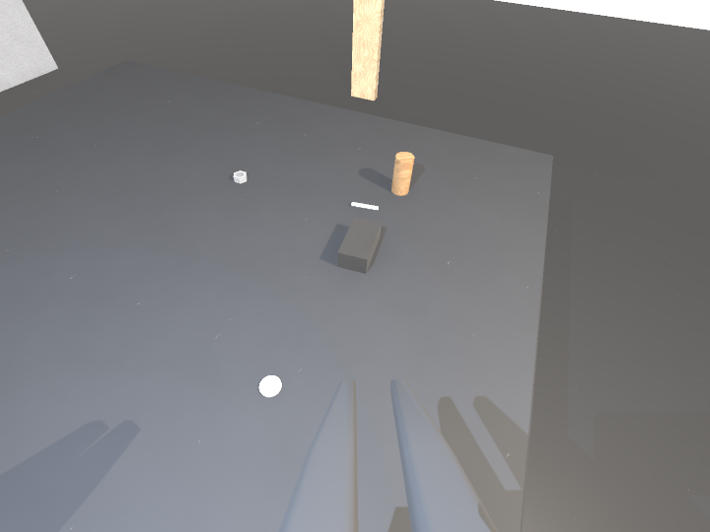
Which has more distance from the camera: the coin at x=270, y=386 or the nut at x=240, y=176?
The nut is further away.
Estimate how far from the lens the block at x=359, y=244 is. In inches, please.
Depth: 15.5 inches.
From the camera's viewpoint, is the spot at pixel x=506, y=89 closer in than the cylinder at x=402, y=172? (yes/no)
No.
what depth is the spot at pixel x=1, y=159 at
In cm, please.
Roughly 51.3 centimeters.
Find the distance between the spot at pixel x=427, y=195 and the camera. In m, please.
Roughly 0.491 meters.
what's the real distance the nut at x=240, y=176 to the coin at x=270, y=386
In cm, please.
Straight line: 29.6 centimeters.
